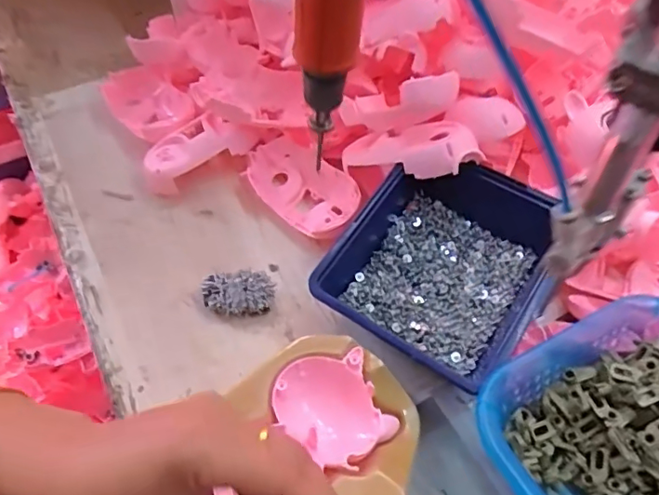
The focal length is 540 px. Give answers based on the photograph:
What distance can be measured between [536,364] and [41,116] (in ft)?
1.722

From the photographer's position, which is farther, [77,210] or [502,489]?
[77,210]

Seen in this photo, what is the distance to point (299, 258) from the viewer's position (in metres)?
0.456

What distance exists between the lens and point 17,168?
1.049 metres

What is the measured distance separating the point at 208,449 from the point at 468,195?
0.313m

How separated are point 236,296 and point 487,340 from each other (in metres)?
0.191

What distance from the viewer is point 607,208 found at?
0.623 feet

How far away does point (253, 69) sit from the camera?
0.512 metres

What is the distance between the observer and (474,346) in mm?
390

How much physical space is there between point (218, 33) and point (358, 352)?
371mm

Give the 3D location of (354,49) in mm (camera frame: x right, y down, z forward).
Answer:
(12, -97, 262)

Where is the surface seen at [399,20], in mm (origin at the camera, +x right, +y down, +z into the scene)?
(57, -186, 439)

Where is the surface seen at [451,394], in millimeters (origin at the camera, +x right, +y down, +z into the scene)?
(89, 107, 392)

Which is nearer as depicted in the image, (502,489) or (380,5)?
(502,489)

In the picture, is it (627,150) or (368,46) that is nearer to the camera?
(627,150)

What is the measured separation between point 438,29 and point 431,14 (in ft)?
0.051

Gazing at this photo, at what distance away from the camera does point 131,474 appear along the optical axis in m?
0.225

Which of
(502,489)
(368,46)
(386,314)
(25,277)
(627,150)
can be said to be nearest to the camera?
(627,150)

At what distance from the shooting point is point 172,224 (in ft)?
1.585

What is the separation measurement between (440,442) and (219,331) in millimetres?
184

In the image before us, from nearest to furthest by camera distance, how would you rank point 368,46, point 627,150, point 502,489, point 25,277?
point 627,150, point 502,489, point 368,46, point 25,277

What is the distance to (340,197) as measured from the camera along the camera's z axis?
0.469m

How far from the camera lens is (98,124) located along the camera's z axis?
0.552 meters
